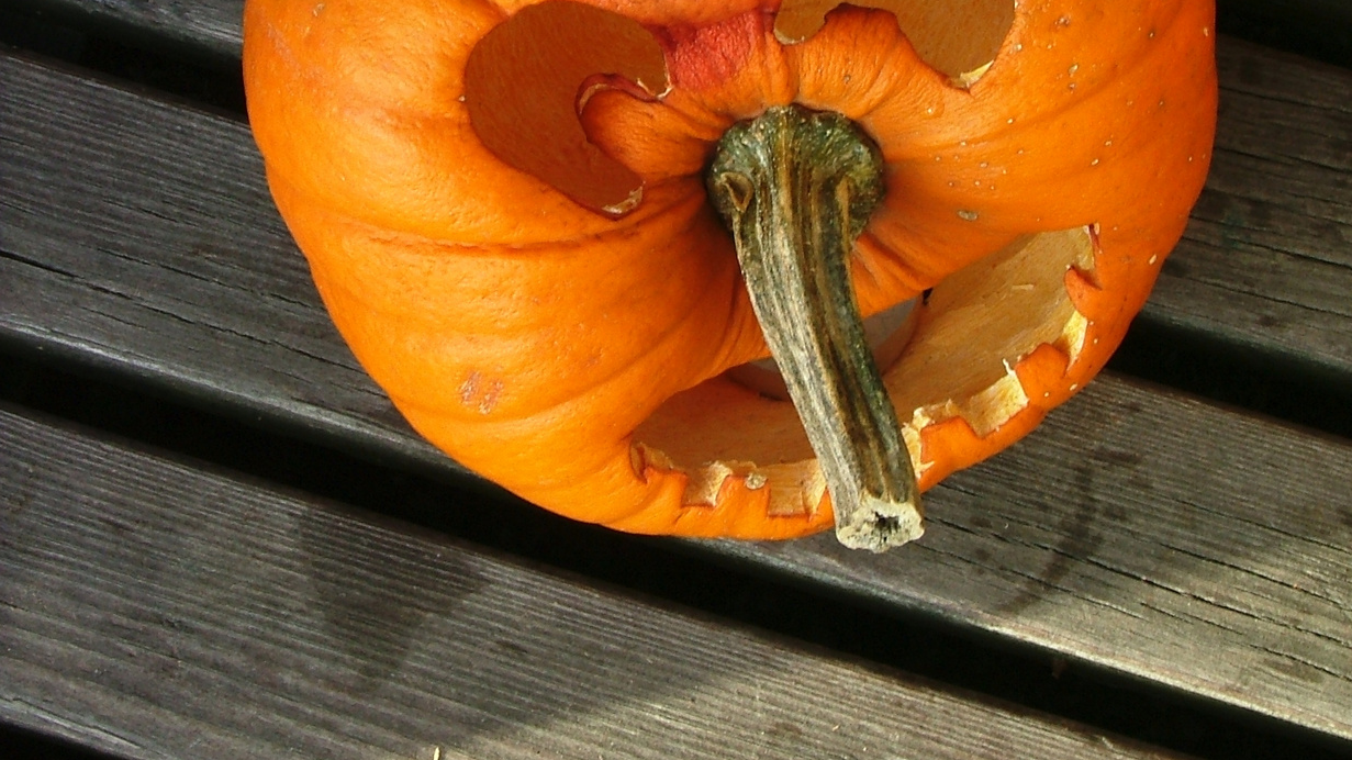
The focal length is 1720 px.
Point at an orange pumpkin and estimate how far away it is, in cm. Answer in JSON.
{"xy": [615, 99], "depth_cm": 42.3}
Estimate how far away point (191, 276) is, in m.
0.587
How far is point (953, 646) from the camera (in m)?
0.625
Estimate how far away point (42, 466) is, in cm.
58.9
